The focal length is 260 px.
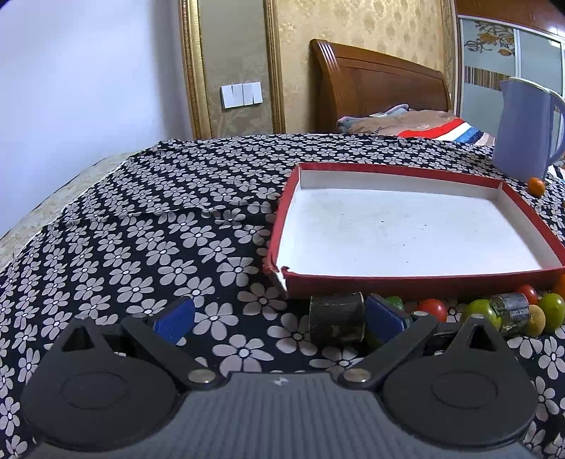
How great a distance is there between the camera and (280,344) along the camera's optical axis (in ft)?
0.538

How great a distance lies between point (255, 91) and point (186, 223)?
84.1 cm

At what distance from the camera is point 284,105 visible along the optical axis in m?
1.085

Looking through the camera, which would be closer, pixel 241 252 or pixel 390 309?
pixel 390 309

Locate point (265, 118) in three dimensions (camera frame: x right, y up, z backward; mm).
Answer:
(-59, 483, -1025)

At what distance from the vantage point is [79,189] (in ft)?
1.513

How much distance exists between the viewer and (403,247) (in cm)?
23.6

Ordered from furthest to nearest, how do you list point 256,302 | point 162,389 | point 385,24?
point 385,24, point 256,302, point 162,389

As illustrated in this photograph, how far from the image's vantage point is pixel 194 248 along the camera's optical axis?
0.849 ft

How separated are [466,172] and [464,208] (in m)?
0.194

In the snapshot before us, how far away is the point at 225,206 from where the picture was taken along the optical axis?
0.309 m

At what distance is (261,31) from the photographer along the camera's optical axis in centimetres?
82.8

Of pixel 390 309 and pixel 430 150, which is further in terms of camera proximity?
pixel 430 150

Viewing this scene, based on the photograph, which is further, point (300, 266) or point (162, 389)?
point (300, 266)

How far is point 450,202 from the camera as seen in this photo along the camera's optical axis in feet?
0.973

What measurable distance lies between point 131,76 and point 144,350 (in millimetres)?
982

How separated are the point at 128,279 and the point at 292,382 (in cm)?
22.3

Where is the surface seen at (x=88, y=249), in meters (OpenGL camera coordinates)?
(-0.237, -0.018, -0.266)

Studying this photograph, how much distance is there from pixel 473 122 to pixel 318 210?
358.5 centimetres

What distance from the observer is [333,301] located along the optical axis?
0.519 ft

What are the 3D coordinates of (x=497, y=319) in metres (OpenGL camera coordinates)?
(0.148, -0.057, -0.127)

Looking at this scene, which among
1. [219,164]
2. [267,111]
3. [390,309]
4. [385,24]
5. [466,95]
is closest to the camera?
[390,309]

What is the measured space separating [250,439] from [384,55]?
1.833 meters
